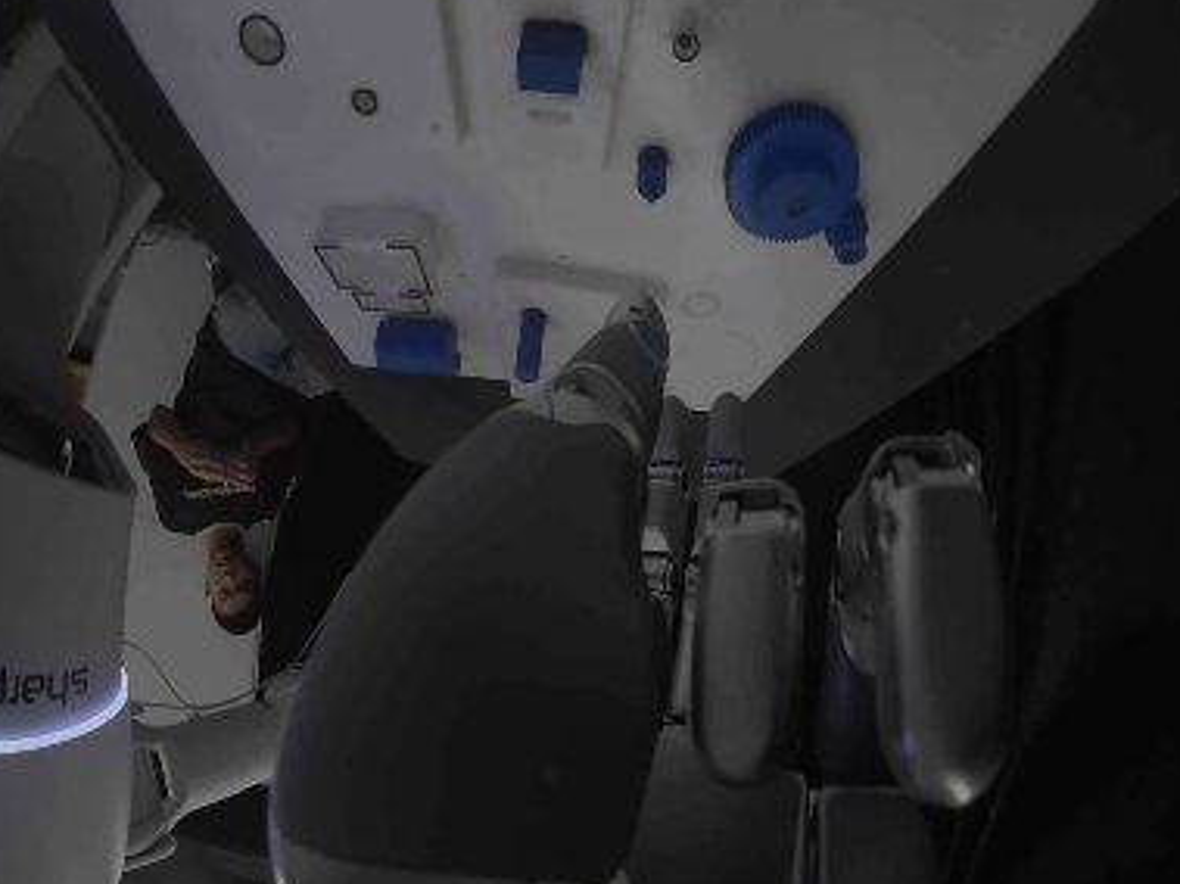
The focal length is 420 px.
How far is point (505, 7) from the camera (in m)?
0.108
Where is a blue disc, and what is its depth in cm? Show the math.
Position in the image: (789, 175)
Edge pixels: (792, 107), (792, 241)
Apparent size = 241 − 107 = 134 px
Real size ≈ 4.8 cm
Depth = focal length × real size / apparent size = 420 × 4.8 / 134 = 15.0 cm
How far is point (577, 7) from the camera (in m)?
0.108
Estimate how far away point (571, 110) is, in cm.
14.5
